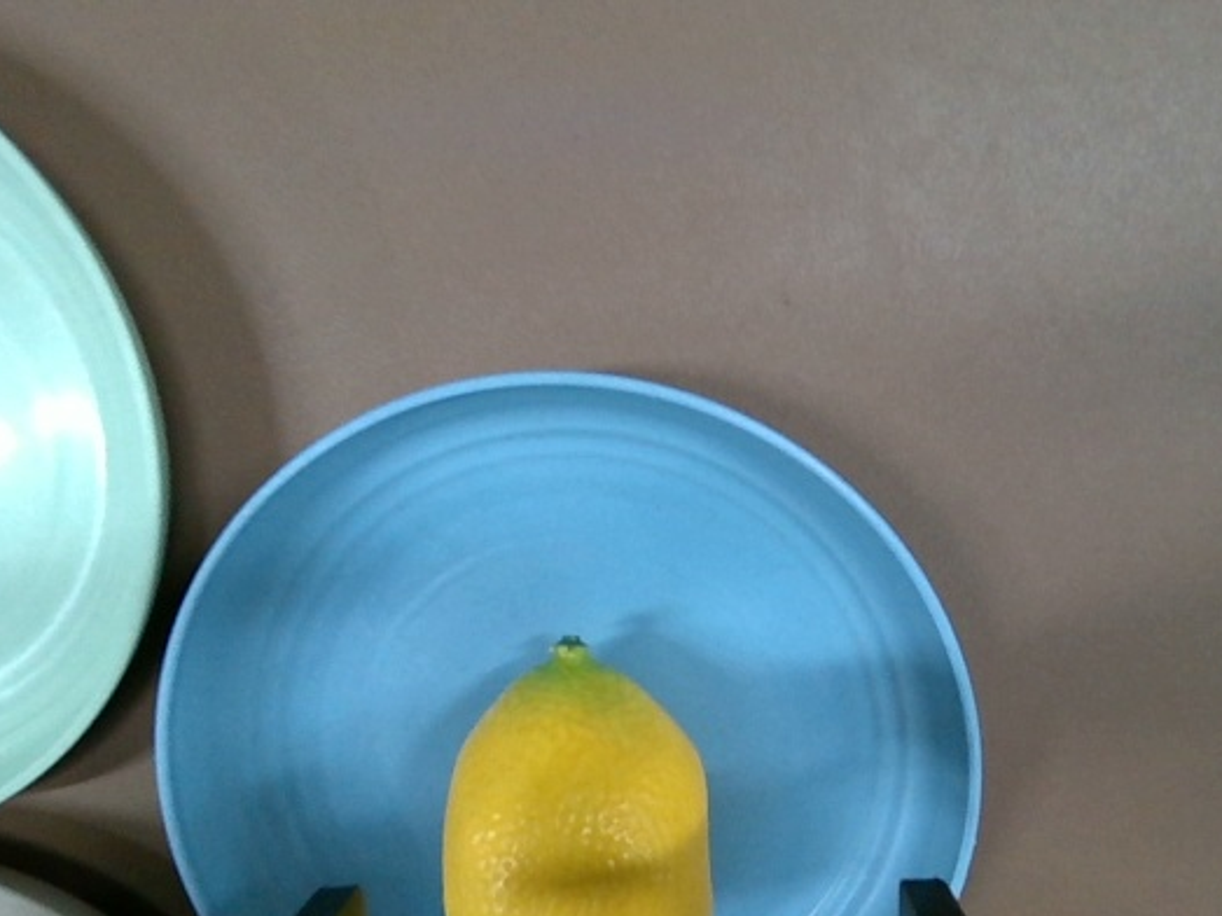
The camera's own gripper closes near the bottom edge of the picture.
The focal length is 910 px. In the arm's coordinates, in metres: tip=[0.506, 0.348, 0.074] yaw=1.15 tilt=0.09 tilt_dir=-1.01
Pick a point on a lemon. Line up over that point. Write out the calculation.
Lemon: at (578, 812)
Spot straight below the gripper: (643, 852)
Offset right in the image ≈ -0.013 m
Offset up in the image ≈ 0.009 m
Image right, in the arm's axes = (cos(yaw), sin(yaw)) = (cos(1.15), sin(1.15)) = (0.408, 0.913)
Image up, in the arm's axes = (-sin(yaw), cos(yaw)) = (-0.913, 0.408)
Move = offset right × image right + offset up × image up = -0.013 × (0.408, 0.913) + 0.009 × (-0.913, 0.408) = (-0.014, -0.008) m
New position = tip + move = (0.506, 0.348) + (-0.014, -0.008) = (0.492, 0.340) m
Length of the move = √((-0.014)² + (-0.008)²) = 0.016 m
Already lined up (within 0.02 m)? 0.016 < 0.02, so yes
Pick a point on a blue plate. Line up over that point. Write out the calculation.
Blue plate: at (484, 519)
Spot straight below the gripper: (643, 852)
Offset right in the image ≈ -0.041 m
Offset up in the image ≈ 0.059 m
Image right, in the arm's axes = (cos(yaw), sin(yaw)) = (cos(1.15), sin(1.15)) = (0.408, 0.913)
Image up, in the arm's axes = (-sin(yaw), cos(yaw)) = (-0.913, 0.408)
Move = offset right × image right + offset up × image up = -0.041 × (0.408, 0.913) + 0.059 × (-0.913, 0.408) = (-0.071, -0.013) m
New position = tip + move = (0.506, 0.348) + (-0.071, -0.013) = (0.435, 0.335) m
Length of the move = √((-0.071)² + (-0.013)²) = 0.072 m
Already lined up (within 0.02 m)? 0.072 ≥ 0.02, so no
